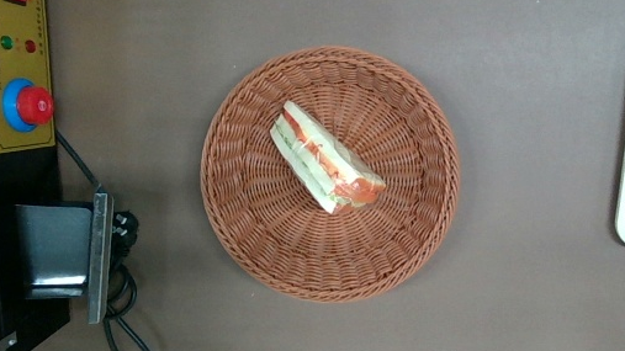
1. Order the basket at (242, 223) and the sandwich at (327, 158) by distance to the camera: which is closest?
the sandwich
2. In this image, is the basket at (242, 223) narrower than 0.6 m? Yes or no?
yes
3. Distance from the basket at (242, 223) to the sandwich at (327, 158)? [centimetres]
about 15.9 cm
